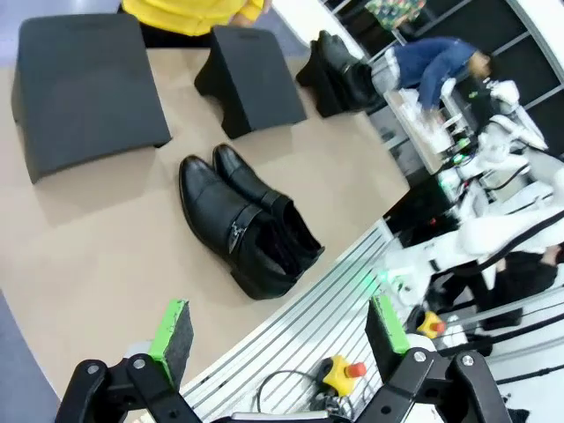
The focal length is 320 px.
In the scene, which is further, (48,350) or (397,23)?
(397,23)

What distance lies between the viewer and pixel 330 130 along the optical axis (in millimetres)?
911

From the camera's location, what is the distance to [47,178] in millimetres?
364

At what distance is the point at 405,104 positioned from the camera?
2.07m

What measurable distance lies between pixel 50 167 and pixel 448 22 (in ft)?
17.44

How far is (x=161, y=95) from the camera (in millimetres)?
558

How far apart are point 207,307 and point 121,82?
1.194ft

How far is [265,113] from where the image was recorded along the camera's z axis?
2.055 feet

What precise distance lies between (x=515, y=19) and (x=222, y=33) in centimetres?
490.0

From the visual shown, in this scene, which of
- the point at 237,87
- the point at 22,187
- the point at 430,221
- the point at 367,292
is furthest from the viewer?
the point at 430,221

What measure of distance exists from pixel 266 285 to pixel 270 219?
0.328ft

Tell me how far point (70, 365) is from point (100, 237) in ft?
0.59

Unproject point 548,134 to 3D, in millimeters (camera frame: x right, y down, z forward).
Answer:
(3851, -1184, 3337)

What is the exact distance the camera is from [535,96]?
3.30m

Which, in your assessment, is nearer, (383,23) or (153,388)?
(153,388)

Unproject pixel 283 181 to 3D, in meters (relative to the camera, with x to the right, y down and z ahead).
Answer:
(0.004, -0.074, 0.685)

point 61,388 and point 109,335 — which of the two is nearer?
point 61,388

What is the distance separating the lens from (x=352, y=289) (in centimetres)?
90.6

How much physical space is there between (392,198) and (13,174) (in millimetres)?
1004

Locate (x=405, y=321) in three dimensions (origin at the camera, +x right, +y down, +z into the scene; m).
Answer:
(0.434, 0.366, 1.019)

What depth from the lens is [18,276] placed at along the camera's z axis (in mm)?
298

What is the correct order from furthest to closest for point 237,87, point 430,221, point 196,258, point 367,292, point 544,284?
point 430,221
point 544,284
point 367,292
point 237,87
point 196,258

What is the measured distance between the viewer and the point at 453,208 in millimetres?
1978
